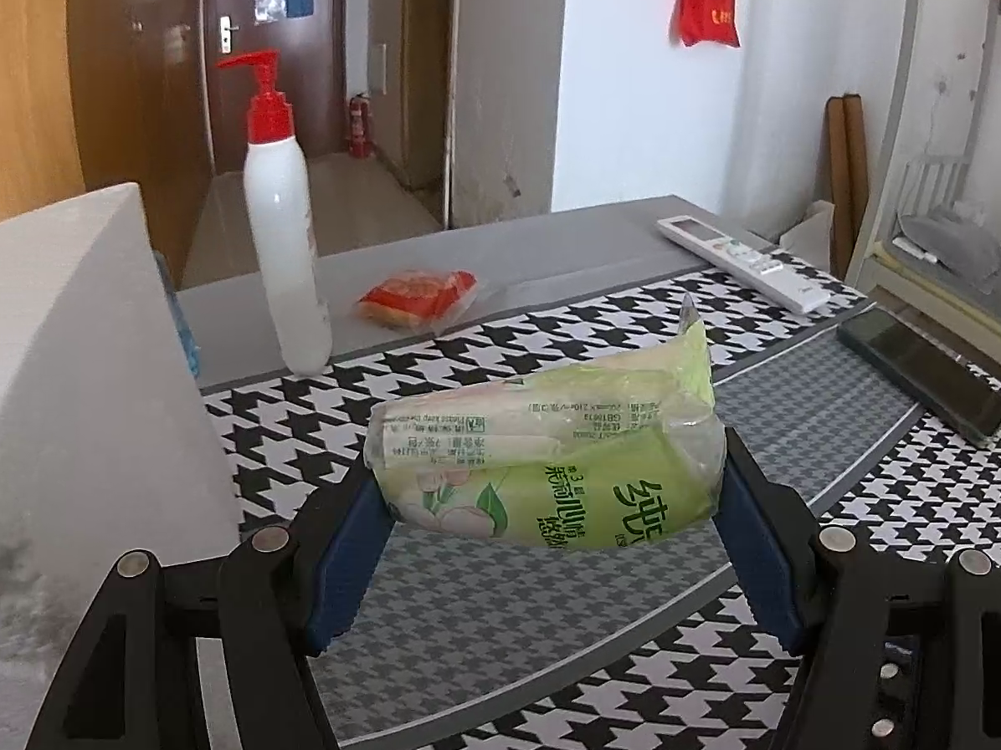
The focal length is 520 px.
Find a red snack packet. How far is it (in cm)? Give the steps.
Location: (419, 296)
Endpoints: (357, 304), (471, 300)
Size in the image = √((471 - 357)² + (304 - 300)²) = 114 px
True size ≈ 8.5 cm
Depth = focal length · true size / size in the image = 520 · 8.5 / 114 = 38.8 cm
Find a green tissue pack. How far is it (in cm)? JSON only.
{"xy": [549, 455], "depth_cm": 9.7}
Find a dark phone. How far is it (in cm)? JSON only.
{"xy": [926, 380], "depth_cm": 31.7}
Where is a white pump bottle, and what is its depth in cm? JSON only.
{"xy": [285, 221], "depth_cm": 25.8}
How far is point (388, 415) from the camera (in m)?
0.10
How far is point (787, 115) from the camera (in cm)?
180.6
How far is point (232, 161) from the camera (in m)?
3.07
